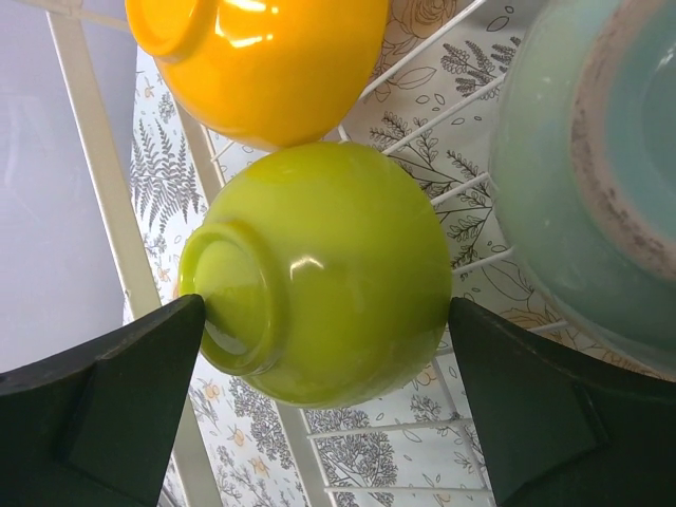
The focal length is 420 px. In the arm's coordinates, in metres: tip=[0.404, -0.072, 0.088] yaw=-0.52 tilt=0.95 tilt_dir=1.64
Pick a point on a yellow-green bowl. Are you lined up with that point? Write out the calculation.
Yellow-green bowl: at (327, 275)
Where the gripper would land if lowered vertically: (325, 307)
Error right in the image ≈ 0.016 m
Error up in the image ≈ 0.016 m
Image right, in the arm's axes = (cos(yaw), sin(yaw)) = (cos(-0.52), sin(-0.52)) = (0.868, -0.497)
Image up, in the arm's axes = (-sin(yaw), cos(yaw)) = (0.497, 0.868)
Move = error right × image right + error up × image up = 0.016 × (0.868, -0.497) + 0.016 × (0.497, 0.868) = (0.022, 0.006) m
Target = tip + move = (0.404, -0.072) + (0.022, 0.006) = (0.426, -0.066) m
Length of the move = √(0.022² + 0.006²) = 0.023 m
Lined up (within 0.02 m)? 0.023 ≥ 0.02, so no
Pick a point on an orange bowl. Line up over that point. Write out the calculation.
Orange bowl: at (264, 63)
Where the gripper would land if lowered vertically: (325, 307)
Error right in the image ≈ -0.018 m
Error up in the image ≈ 0.084 m
Image right, in the arm's axes = (cos(yaw), sin(yaw)) = (cos(-0.52), sin(-0.52)) = (0.868, -0.497)
Image up, in the arm's axes = (-sin(yaw), cos(yaw)) = (0.497, 0.868)
Move = error right × image right + error up × image up = -0.018 × (0.868, -0.497) + 0.084 × (0.497, 0.868) = (0.026, 0.082) m
Target = tip + move = (0.404, -0.072) + (0.026, 0.082) = (0.430, 0.010) m
Length of the move = √(0.026² + 0.082²) = 0.086 m
Lined up already (within 0.02 m)? 0.086 ≥ 0.02, so no
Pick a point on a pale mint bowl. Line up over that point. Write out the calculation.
Pale mint bowl: at (602, 180)
Where the gripper would land if lowered vertically: (325, 307)
Error right in the image ≈ 0.084 m
Error up in the image ≈ 0.040 m
Image right, in the arm's axes = (cos(yaw), sin(yaw)) = (cos(-0.52), sin(-0.52)) = (0.868, -0.497)
Image up, in the arm's axes = (-sin(yaw), cos(yaw)) = (0.497, 0.868)
Move = error right × image right + error up × image up = 0.084 × (0.868, -0.497) + 0.040 × (0.497, 0.868) = (0.093, -0.007) m
Target = tip + move = (0.404, -0.072) + (0.093, -0.007) = (0.497, -0.079) m
Length of the move = √(0.093² + (-0.007)²) = 0.093 m
Lined up already (within 0.02 m)? 0.093 ≥ 0.02, so no
